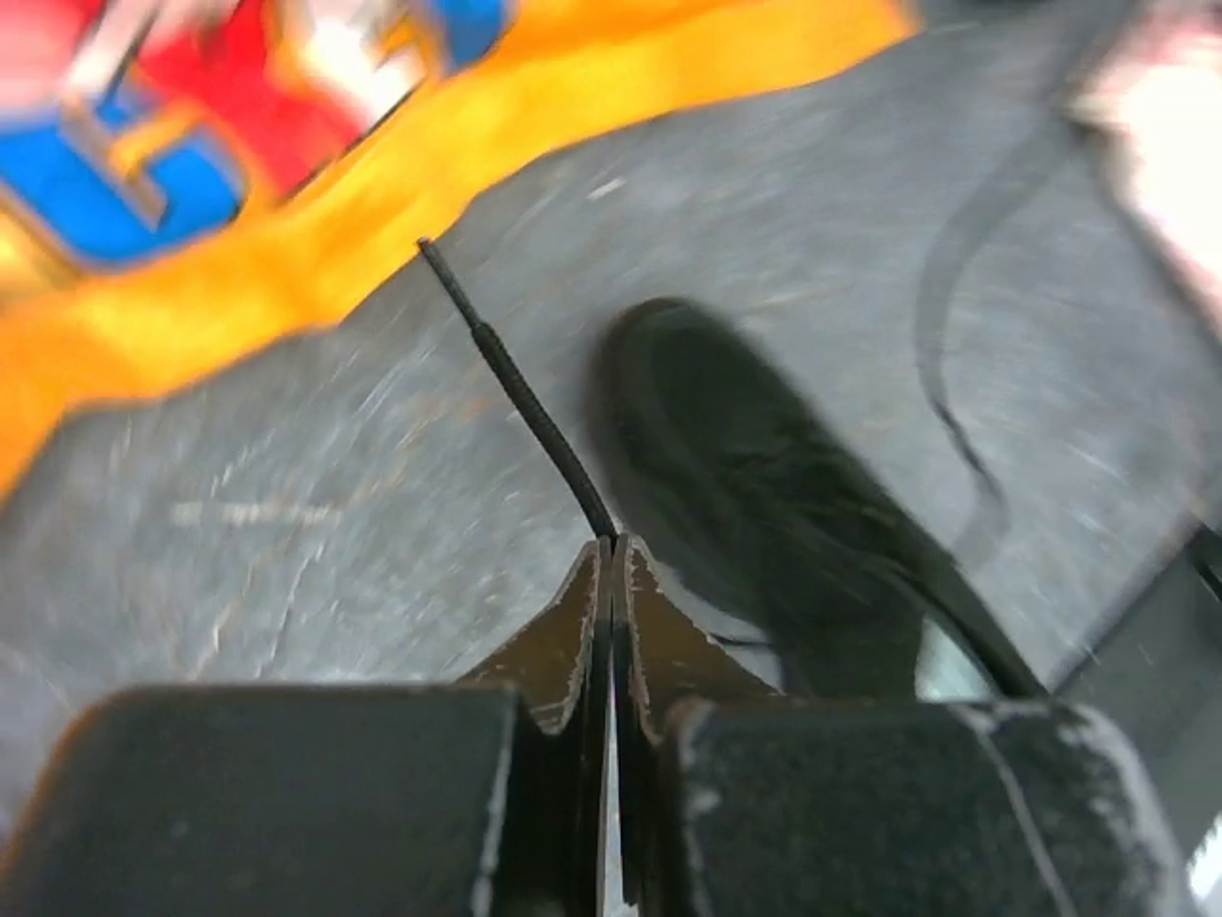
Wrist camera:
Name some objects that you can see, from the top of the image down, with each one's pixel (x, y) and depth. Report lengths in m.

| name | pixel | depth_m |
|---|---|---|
| pink fabric | [1156, 98] | 0.440 |
| orange colorful cloth | [252, 170] | 0.254 |
| black shoe | [728, 476] | 0.292 |

